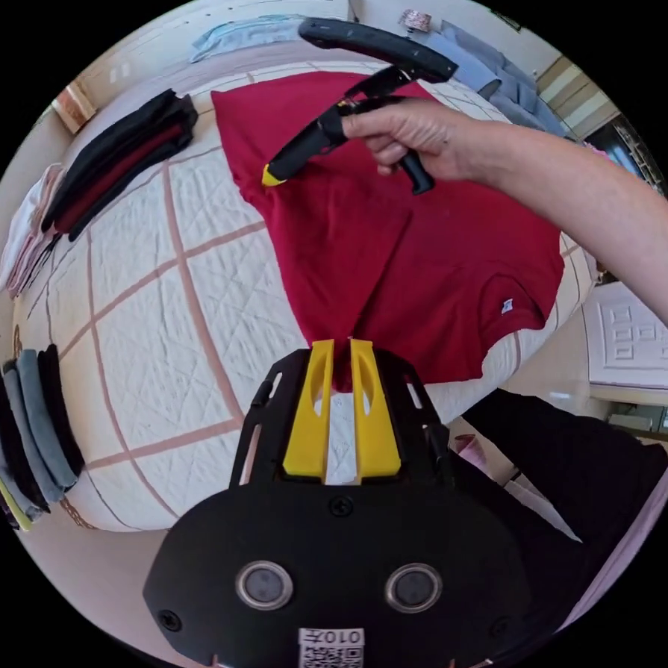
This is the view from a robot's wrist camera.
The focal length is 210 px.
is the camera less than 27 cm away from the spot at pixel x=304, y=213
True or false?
True.
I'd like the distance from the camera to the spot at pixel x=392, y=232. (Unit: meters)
0.213 m.
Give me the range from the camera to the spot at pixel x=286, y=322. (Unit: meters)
0.199 m.
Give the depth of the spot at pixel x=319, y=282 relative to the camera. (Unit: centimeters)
19.5 cm.
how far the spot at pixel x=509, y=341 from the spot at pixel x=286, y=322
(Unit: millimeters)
295 mm.
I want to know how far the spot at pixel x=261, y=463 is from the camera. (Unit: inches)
2.3 in.
